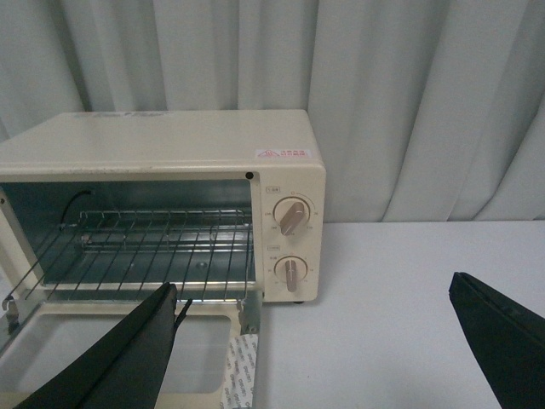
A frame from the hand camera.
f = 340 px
Q: Say the depth of the point at 391,256.
A: Somewhere near 0.502 metres.
Q: If I'm looking through this camera, how far away is the point at 351,208?
A: The camera is 0.563 metres from the point at 351,208.
Q: From this vantage point, how far off is the point at 339,116?
A: Maybe 0.473 metres.
Q: Can you tell me which is farther away, the point at 52,66 or the point at 529,319?
A: The point at 52,66, I'd say.
Q: The point at 398,261 to the point at 351,208, how far?
A: Roughly 0.116 metres.
Q: What is the depth value of the point at 90,85?
A: It's roughly 0.469 metres from the lens.
Q: Could you check if the point at 398,261 is closer to the camera than 0.3 metres?
A: nope
